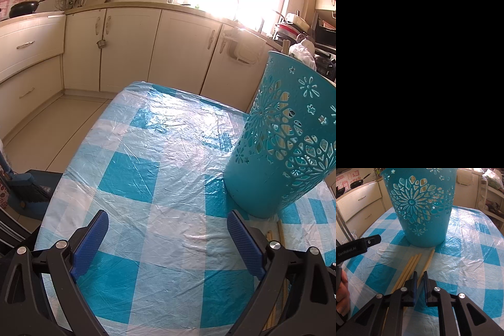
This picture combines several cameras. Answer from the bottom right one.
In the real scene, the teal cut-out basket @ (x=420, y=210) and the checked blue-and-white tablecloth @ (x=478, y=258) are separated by 0.145 m, point to point.
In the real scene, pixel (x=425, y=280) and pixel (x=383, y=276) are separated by 0.086 m, point to point.
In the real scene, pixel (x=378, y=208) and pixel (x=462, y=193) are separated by 1.300 m, point to point.
